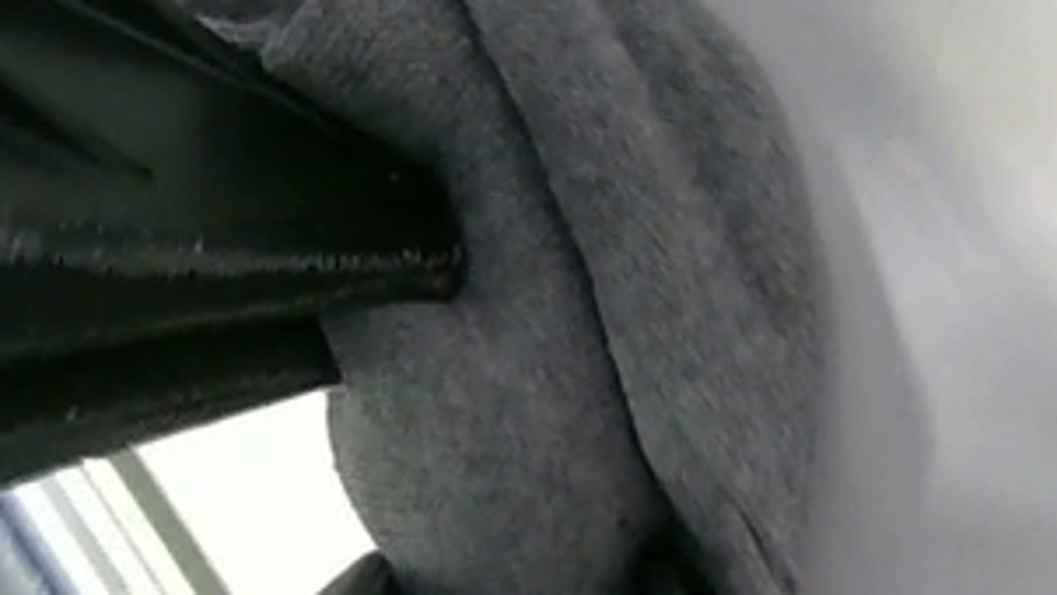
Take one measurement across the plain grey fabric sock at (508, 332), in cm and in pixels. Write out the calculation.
Physical size ≈ 4.6 cm
Opposite edges: (345, 384), (809, 238)
Apparent size = √((809 - 345)² + (384 - 238)²) = 486 px
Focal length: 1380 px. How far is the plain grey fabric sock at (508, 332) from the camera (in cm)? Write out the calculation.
Distance from the camera = focal length · physical size / apparent size = 1380 · 4.6 / 486 = 13.1 cm
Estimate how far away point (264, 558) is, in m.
0.24
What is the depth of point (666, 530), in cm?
13.8
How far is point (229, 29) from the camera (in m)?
0.13
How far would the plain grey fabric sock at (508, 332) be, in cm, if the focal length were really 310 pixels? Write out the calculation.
Distance from the camera = focal length · physical size / apparent size = 310 · 4.6 / 486 = 2.9 cm
